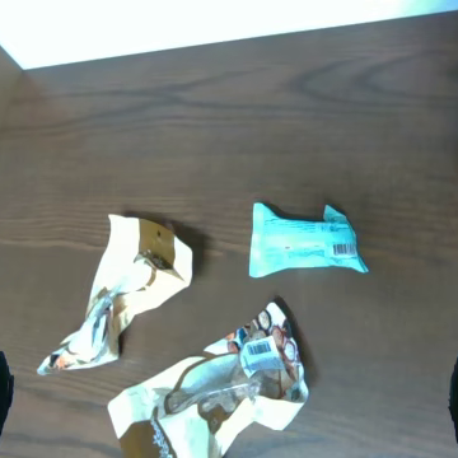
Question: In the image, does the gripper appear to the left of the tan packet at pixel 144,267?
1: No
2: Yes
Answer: 1

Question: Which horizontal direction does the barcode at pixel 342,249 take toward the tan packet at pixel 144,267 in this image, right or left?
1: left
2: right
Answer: 1

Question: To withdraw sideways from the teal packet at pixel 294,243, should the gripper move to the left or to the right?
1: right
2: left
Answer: 2

